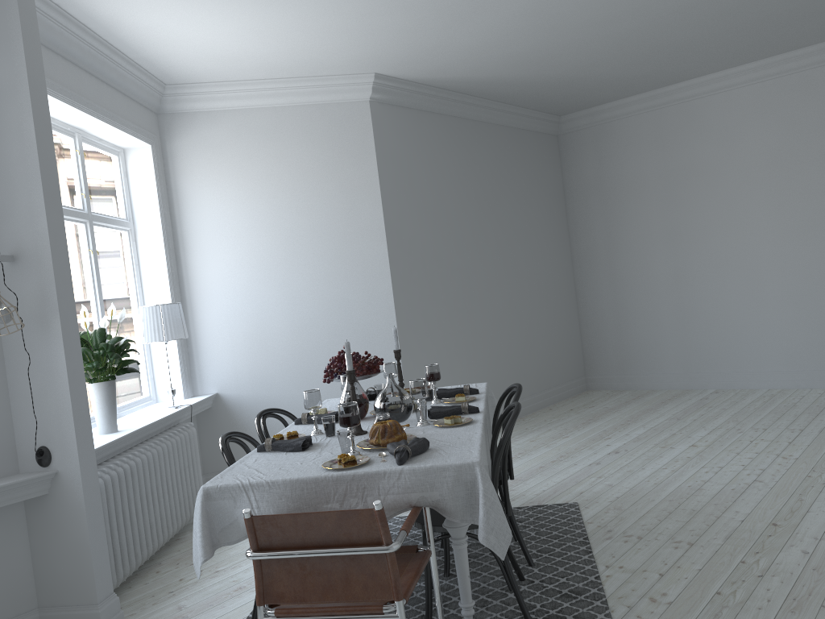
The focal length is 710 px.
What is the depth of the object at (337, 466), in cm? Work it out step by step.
Edges: (321, 465), (369, 460)
Real size ≈ 18.3 cm
Size in the image = sqrt((369 - 321)^2 + (465 - 460)^2) = 48 px
Distance from the camera = focal length * real size / size in the image = 710 * 18.3 / 48 = 270.7 cm
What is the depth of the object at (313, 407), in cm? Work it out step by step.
Edges: (310, 389), (317, 435)
Real size ≈ 22.7 cm
Size in the image = sqrt((317 - 310)^2 + (435 - 389)^2) = 47 px
Distance from the camera = focal length * real size / size in the image = 710 * 22.7 / 47 = 342.9 cm
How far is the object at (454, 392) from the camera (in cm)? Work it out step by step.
Edges: (436, 394), (477, 388)
Real size ≈ 24.1 cm
Size in the image = sqrt((477 - 436)^2 + (394 - 388)^2) = 41 px
Distance from the camera = focal length * real size / size in the image = 710 * 24.1 / 41 = 417.3 cm
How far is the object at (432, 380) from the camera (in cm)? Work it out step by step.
Edges: (431, 363), (435, 404)
Real size ≈ 22.5 cm
Size in the image = sqrt((435 - 431)^2 + (404 - 363)^2) = 41 px
Distance from the camera = focal length * real size / size in the image = 710 * 22.5 / 41 = 389.6 cm
